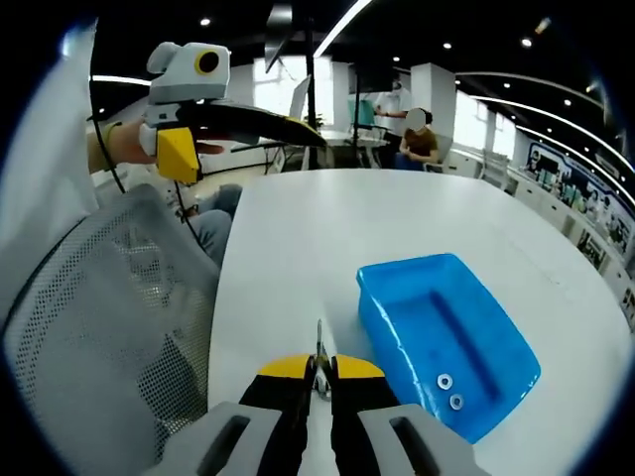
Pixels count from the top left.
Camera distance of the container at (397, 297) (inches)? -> Approximately 8 inches.
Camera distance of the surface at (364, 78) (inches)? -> Approximately 53 inches.
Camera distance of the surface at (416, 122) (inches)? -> Approximately 60 inches.
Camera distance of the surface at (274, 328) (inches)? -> Approximately 7 inches.
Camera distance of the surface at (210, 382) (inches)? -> Approximately 5 inches.
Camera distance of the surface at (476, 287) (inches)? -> Approximately 6 inches.
